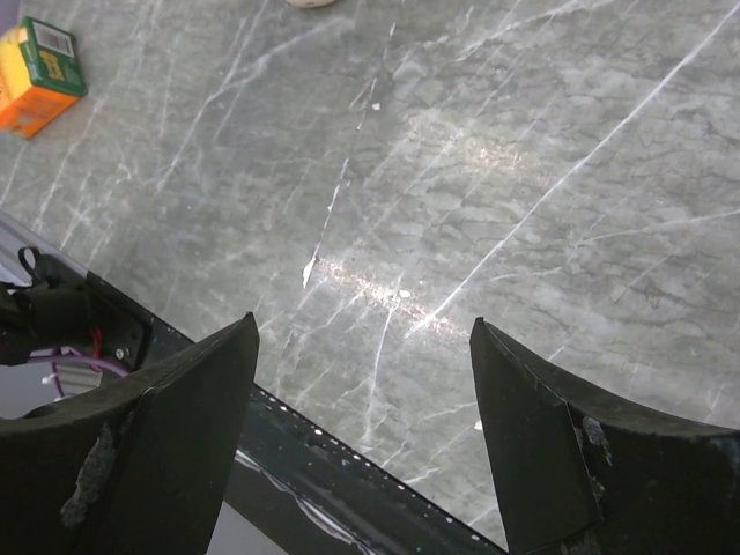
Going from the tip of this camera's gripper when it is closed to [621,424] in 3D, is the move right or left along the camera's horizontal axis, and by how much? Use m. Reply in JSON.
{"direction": "right", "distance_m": 0.040}

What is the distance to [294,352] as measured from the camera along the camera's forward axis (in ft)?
1.258

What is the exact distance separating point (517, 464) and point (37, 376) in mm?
636

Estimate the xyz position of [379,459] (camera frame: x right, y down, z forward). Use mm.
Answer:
(1, 143, 351)

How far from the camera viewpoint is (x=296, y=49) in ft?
1.220

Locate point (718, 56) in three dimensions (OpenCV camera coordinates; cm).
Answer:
(18.9, -12.2, 25.0)

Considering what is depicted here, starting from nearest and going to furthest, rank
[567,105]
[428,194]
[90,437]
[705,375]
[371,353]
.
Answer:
[90,437] → [705,375] → [567,105] → [428,194] → [371,353]

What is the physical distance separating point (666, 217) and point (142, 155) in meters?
0.459

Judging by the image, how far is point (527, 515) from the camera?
0.299ft

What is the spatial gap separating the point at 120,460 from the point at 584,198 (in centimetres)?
28.1

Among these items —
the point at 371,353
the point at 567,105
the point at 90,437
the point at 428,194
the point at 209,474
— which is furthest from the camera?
the point at 371,353

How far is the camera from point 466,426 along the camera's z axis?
0.320 metres

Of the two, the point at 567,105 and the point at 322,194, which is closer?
the point at 567,105

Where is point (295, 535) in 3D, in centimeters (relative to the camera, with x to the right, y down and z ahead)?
(-7.1, 22.2, 38.4)

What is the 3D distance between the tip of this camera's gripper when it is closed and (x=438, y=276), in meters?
0.184

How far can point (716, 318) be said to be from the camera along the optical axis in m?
0.255

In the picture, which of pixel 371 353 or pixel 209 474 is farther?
pixel 371 353

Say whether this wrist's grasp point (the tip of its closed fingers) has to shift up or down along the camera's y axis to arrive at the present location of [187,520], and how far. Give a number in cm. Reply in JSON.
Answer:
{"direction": "down", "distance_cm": 3.5}

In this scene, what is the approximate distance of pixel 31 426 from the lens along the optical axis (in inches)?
2.43

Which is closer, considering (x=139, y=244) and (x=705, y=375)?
(x=705, y=375)

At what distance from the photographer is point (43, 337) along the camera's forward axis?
435 mm

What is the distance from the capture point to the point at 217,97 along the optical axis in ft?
1.346

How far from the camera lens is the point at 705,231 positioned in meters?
0.256

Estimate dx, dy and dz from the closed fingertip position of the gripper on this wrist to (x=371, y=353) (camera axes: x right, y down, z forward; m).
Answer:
(0.000, 0.042, 0.202)

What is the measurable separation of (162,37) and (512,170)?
368 mm

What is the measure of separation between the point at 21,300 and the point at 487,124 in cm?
45.2

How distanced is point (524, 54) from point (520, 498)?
0.930ft
